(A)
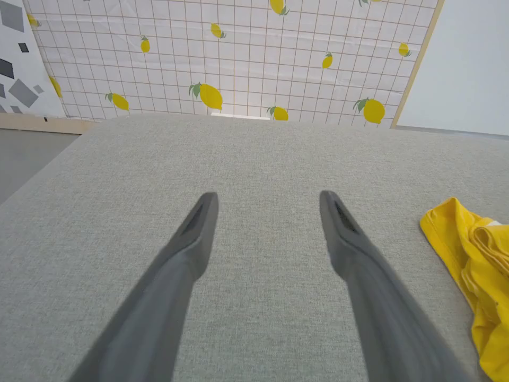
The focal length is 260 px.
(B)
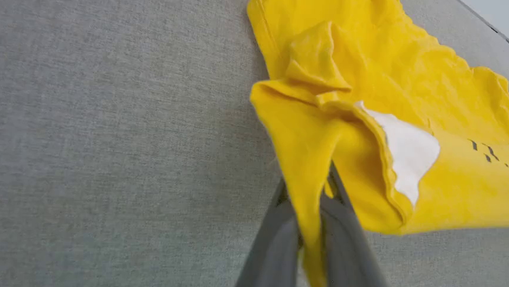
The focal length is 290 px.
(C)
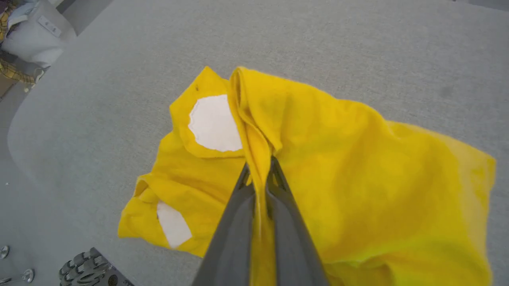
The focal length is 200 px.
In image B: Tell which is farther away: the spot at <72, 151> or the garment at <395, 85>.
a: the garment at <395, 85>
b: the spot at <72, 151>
a
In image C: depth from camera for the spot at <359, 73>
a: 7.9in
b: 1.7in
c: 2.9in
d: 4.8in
a
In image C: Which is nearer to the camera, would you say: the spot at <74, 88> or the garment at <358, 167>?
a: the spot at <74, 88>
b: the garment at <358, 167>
b
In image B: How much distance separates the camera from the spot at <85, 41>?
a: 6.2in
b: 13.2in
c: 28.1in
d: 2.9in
a
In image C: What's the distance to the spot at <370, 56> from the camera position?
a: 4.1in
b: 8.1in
b
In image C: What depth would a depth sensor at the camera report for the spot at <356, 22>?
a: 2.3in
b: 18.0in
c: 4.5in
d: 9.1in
d
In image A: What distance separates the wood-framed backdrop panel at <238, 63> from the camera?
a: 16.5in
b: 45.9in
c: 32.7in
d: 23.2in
c
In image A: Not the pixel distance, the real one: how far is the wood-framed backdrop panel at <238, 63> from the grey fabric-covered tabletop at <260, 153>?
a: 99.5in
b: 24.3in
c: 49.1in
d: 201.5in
b
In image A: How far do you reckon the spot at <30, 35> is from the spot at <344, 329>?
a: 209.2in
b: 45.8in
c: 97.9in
b
